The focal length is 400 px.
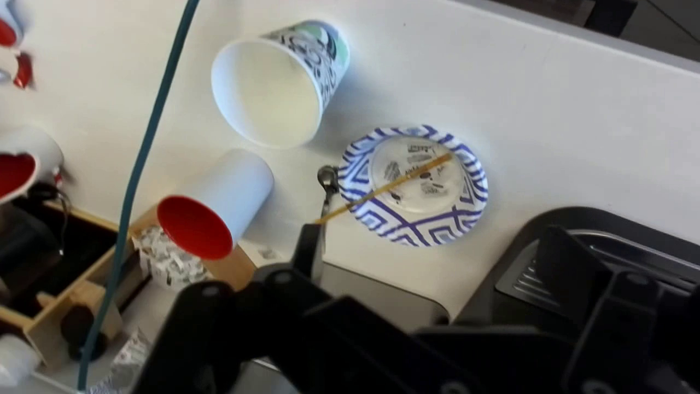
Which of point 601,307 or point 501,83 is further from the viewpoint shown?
point 501,83

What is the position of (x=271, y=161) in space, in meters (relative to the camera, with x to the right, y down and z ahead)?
(-0.099, -0.046, 0.488)

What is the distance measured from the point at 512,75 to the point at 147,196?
525mm

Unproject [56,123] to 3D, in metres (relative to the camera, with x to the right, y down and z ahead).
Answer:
(-0.412, -0.104, 0.557)

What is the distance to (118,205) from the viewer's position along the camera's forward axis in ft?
2.086

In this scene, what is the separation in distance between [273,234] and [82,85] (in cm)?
30.3

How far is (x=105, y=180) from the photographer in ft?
1.991

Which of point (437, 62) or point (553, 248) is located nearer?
point (553, 248)

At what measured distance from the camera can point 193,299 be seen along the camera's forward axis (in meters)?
0.104

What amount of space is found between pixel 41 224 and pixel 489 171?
2.139 ft

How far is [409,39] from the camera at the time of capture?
1.160 feet

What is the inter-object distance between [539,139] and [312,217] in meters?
0.286

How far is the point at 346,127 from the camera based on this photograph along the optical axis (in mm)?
427

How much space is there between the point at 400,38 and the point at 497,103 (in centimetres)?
10.6

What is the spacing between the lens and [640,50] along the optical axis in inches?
12.55

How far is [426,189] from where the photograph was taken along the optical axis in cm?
44.0

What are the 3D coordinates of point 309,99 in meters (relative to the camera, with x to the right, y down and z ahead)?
(-0.034, -0.076, 0.310)

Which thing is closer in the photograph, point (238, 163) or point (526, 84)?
point (526, 84)

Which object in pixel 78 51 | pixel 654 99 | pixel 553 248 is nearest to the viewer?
pixel 553 248

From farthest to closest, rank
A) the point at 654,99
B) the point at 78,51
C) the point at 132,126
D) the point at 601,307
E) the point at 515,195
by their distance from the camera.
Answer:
1. the point at 132,126
2. the point at 78,51
3. the point at 515,195
4. the point at 654,99
5. the point at 601,307

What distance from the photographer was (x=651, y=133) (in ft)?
1.118

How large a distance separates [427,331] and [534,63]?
31.1 cm

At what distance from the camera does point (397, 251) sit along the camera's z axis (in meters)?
0.520
